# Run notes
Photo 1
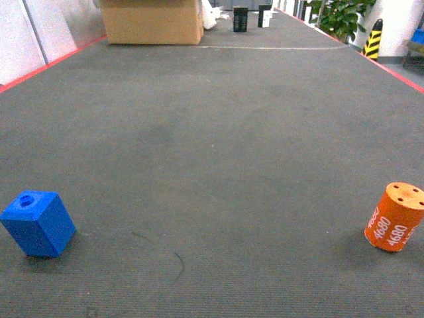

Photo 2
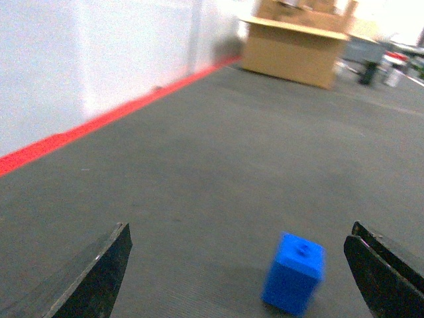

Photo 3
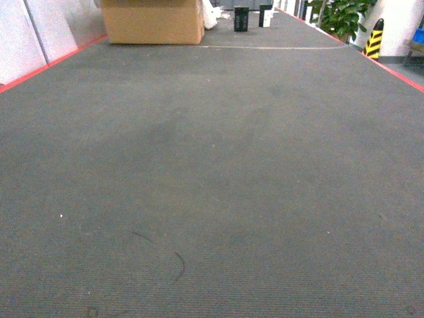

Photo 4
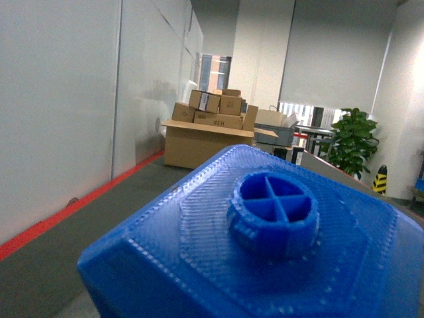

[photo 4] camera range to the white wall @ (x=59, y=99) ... 29 in.
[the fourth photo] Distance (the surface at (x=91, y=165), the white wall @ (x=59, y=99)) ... 11 in.
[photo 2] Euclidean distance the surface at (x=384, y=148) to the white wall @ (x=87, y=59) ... 32 in.
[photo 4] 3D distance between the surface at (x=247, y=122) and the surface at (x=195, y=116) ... 11 in.
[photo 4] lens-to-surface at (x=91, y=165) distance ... 38 in.
